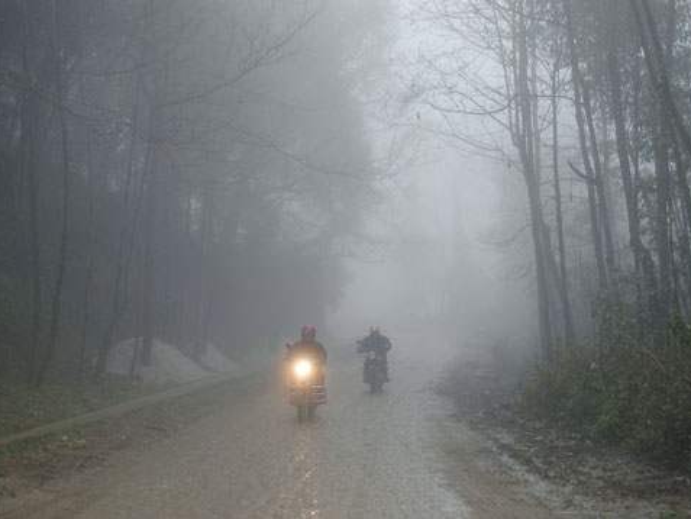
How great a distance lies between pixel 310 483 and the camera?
8196 millimetres

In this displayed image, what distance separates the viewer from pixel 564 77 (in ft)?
67.1

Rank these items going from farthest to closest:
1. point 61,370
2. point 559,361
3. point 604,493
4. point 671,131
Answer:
point 61,370, point 559,361, point 671,131, point 604,493

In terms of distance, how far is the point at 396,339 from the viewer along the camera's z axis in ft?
181

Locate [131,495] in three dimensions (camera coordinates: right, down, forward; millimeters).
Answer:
(-2152, 2363, 7690)

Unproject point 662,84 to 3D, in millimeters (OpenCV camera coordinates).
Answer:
(4857, -2672, 11705)

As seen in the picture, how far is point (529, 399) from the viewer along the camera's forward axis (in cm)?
1498

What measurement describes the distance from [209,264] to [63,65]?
12.9m

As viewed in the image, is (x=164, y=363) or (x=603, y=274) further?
(x=164, y=363)

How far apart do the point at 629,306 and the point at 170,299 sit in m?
18.1

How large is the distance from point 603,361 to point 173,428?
7.38 m

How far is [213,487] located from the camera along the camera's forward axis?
314 inches

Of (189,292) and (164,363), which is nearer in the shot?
(164,363)

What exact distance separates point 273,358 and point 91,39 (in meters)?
19.6

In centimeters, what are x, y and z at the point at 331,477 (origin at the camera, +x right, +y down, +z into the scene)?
(-16, 243, 854)

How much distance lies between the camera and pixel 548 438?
11858 millimetres

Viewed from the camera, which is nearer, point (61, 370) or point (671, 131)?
point (671, 131)

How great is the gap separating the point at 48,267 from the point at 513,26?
14.5 metres

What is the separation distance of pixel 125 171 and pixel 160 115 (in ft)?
22.3

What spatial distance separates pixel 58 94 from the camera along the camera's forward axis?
14.9 metres

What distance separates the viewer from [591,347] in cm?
1572

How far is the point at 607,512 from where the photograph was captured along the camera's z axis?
7.05 metres

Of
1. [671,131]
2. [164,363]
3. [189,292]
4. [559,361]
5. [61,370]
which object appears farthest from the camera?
[189,292]
